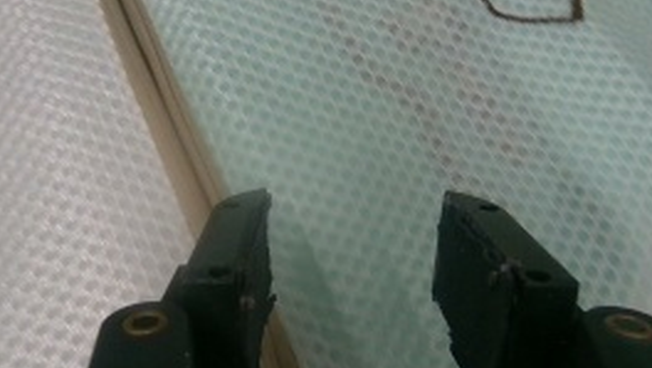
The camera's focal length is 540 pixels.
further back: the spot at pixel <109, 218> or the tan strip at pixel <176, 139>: the tan strip at pixel <176, 139>
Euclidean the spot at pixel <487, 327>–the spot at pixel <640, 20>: 145 millimetres
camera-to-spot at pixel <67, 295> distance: 108 millimetres
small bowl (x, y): not found
